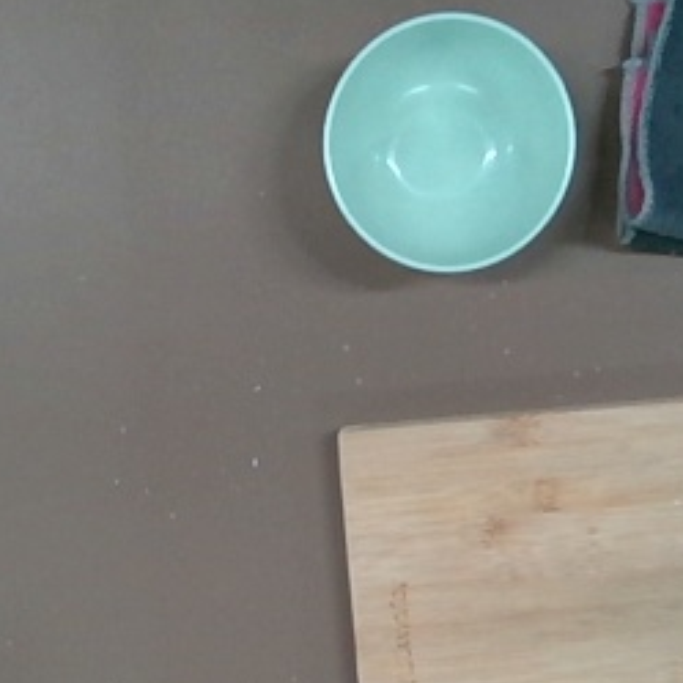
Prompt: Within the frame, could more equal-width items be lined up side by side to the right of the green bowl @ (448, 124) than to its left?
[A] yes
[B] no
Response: B

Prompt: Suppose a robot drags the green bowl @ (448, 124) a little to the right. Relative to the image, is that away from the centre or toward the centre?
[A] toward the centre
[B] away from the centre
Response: B

